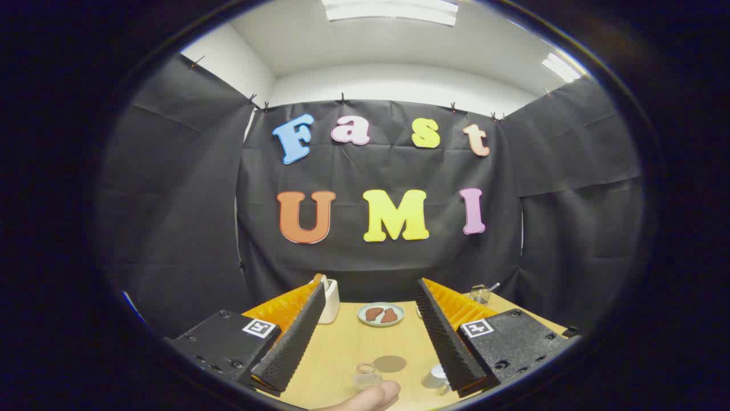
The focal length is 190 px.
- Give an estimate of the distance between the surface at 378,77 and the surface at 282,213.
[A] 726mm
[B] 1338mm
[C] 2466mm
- [B] 1338mm
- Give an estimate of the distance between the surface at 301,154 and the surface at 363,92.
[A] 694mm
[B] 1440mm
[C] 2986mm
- [A] 694mm
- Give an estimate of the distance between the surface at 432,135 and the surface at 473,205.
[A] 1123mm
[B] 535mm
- [B] 535mm
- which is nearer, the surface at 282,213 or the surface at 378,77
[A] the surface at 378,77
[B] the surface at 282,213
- [B] the surface at 282,213
